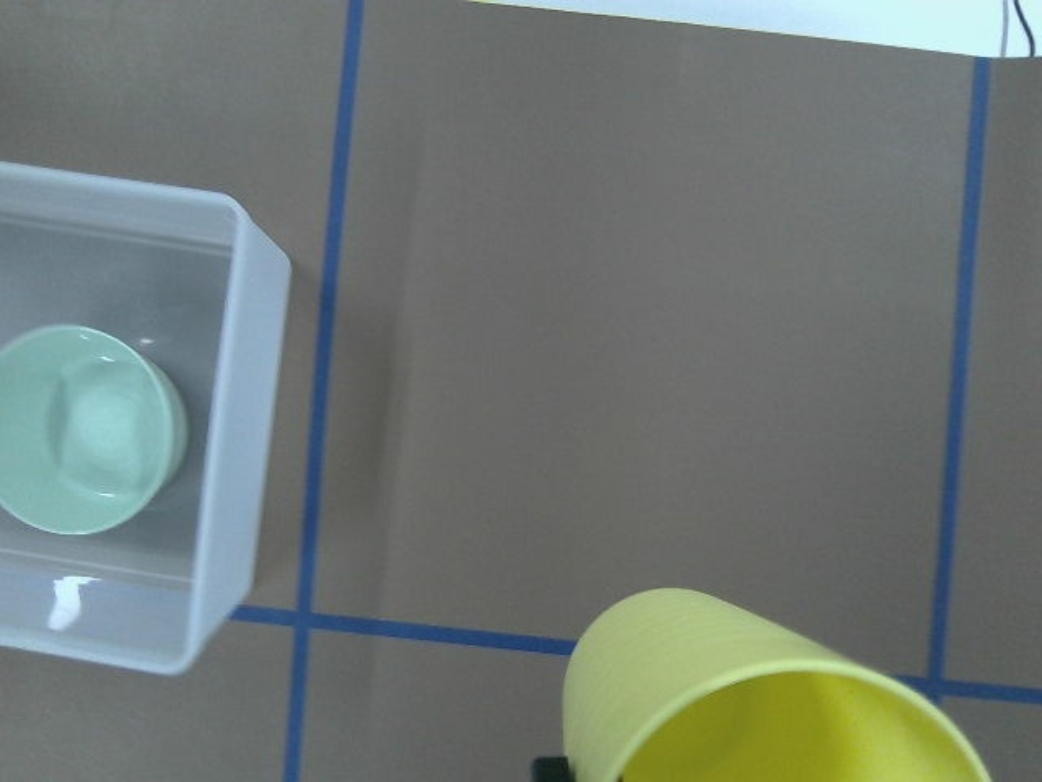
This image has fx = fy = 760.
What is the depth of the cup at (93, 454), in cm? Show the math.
True size ≈ 12.7 cm
Edge pixels: (93, 329), (93, 531)
Size in pixels = 531 - 329 = 202 px
Depth = focal length * true size / size in pixels = 760 * 12.7 / 202 = 47.8 cm
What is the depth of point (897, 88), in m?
0.475
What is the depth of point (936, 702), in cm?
47.4
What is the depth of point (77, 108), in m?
0.482
